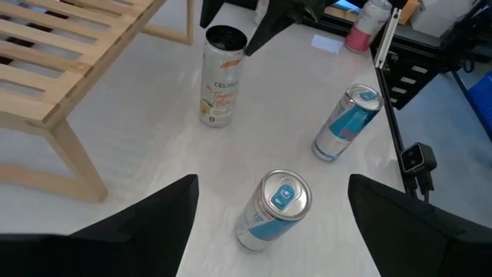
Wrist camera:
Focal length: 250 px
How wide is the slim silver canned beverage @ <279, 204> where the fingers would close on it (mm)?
49 mm
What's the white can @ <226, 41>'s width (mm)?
51 mm
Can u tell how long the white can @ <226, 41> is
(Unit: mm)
158 mm
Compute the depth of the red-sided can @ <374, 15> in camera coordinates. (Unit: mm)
598 mm
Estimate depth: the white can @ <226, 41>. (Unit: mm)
315 mm
